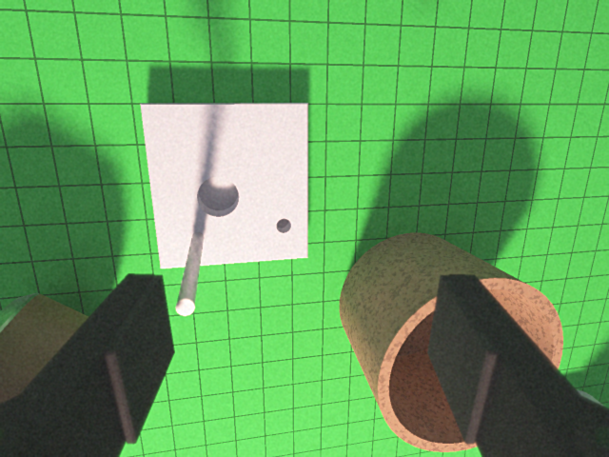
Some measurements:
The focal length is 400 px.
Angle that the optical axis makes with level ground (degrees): 69°
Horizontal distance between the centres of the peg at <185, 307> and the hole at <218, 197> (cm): 2 centimeters
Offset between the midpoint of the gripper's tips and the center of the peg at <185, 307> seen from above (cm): 3 centimeters
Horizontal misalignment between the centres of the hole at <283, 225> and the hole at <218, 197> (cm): 3 centimeters
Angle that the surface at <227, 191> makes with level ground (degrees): 0°
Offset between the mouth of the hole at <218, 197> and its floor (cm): 1 centimeter
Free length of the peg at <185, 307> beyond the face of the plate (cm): 6 centimeters
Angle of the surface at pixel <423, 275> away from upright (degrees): 2°
